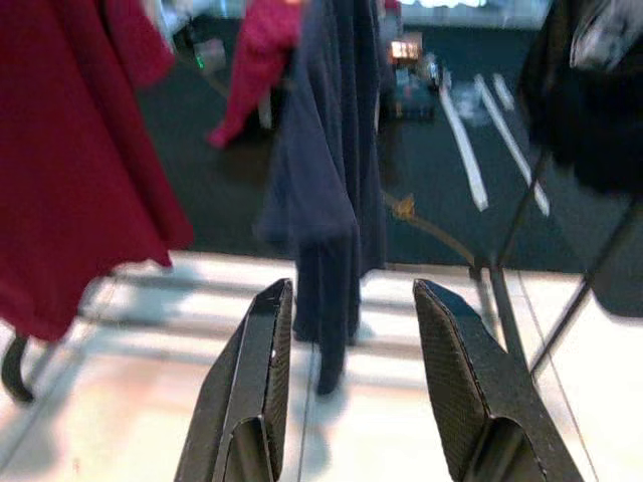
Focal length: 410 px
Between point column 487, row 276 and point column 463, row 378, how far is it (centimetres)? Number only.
111.9
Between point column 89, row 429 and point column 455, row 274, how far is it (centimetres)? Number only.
92.3
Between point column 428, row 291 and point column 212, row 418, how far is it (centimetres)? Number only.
5.8
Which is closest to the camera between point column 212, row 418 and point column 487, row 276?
point column 212, row 418
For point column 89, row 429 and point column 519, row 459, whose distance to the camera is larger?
point column 89, row 429
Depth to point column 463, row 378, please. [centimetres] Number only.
7.7
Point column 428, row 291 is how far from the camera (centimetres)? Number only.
10.1
